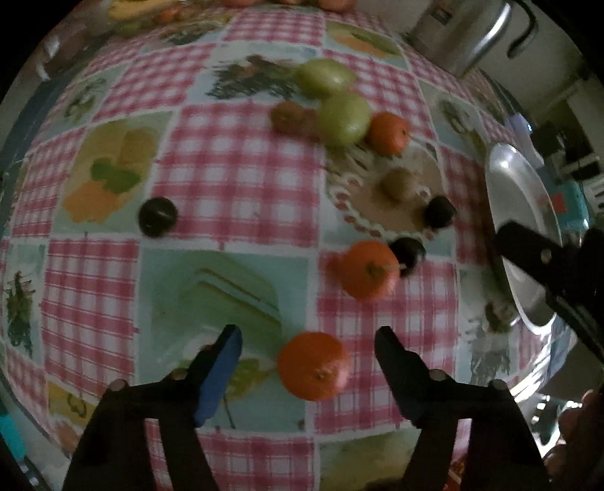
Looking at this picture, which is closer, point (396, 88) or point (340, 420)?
point (340, 420)

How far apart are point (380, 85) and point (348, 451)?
0.340m

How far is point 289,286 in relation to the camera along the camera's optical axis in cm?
14.4

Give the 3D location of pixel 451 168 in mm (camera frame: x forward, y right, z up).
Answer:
(186, 147, 98)

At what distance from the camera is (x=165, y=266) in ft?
0.432

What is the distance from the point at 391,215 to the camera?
0.540 feet

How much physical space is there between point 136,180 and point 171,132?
49 mm

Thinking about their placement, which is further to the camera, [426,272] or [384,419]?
[426,272]

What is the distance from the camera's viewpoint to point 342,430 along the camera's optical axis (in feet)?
0.421

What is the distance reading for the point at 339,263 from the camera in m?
0.152

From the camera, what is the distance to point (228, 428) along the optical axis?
0.118 m

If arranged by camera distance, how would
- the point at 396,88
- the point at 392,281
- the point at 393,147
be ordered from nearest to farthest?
the point at 392,281, the point at 393,147, the point at 396,88

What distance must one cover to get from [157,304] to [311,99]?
0.672ft

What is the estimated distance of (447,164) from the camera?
18.6 centimetres

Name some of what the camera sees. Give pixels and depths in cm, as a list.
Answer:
- dark plum (408, 252): 14.0 cm
- kiwi (398, 183): 15.0 cm
- orange (314, 365): 10.8 cm

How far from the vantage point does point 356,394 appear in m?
0.138

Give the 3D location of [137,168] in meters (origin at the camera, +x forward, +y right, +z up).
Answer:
(0.135, -0.133, 0.077)

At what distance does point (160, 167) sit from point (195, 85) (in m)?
0.098
